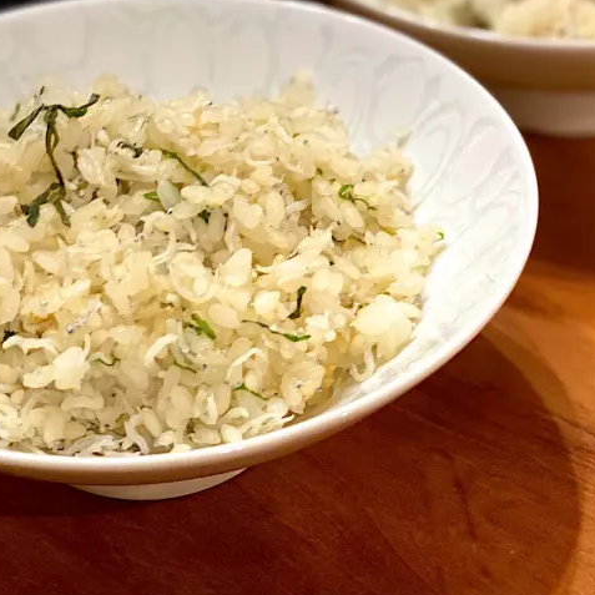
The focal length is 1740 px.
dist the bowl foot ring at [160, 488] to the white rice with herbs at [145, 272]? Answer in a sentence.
Going straight from the bowl foot ring at [160, 488] to the white rice with herbs at [145, 272] covers 4.6 cm.

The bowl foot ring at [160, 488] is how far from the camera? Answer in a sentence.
The camera is separated from the bowl foot ring at [160, 488] by 33.8 cm.

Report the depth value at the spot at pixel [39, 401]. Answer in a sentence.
The spot at pixel [39, 401] is at a depth of 31.8 cm.

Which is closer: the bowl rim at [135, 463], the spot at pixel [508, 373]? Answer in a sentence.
Between the spot at pixel [508, 373] and the bowl rim at [135, 463], the nearer to the camera turns out to be the bowl rim at [135, 463].

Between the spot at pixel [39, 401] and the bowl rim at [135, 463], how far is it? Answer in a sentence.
A straight line from the bowl rim at [135, 463] to the spot at pixel [39, 401] would be 2.9 cm long.

